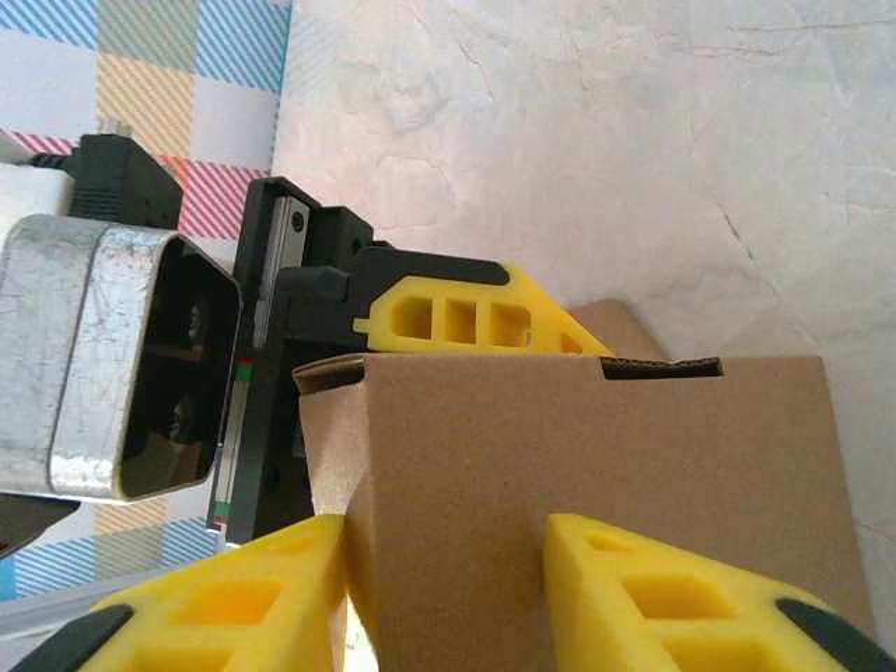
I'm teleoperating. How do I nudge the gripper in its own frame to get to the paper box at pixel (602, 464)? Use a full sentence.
The three-part move needed to put the fingertips on the paper box at pixel (602, 464) is 28 millimeters to the right, 7 millimeters up and 12 millimeters forward.
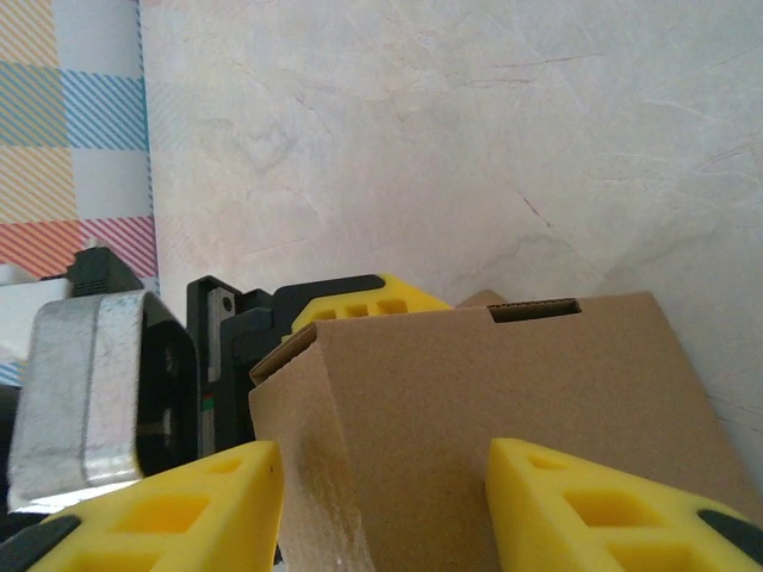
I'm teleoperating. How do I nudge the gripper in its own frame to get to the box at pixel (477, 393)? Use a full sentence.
The three-part move needed to put the fingertips on the box at pixel (477, 393) is 20 millimeters to the right, 9 millimeters up and 11 millimeters forward.
